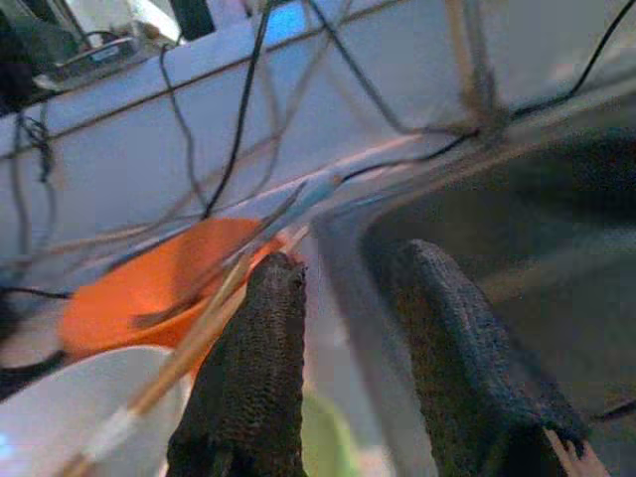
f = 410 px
what is distance of the surface at [310, 204] to the camera
Use cm. No need to be exact. -> 29 cm.
Find the distance between the surface at [441, 429] and the camera. Use cm. No need to be exact. -> 7 cm.
distance from camera to the surface at [323, 347]? Use cm. No need to be exact. -> 27 cm.
Tell me how far it is between the surface at [310, 204] and the surface at [441, 429]. Use cm. No need to be exact. -> 23 cm.
What's the distance to the surface at [514, 367] from the camera position? Use cm. No need to be exact. -> 6 cm.
What distance is there between the surface at [240, 128] and the surface at [261, 394]? Use cm. No need to be exact. -> 44 cm.
distance camera the surface at [261, 394]
Use cm. No need to be exact. -> 6 cm.
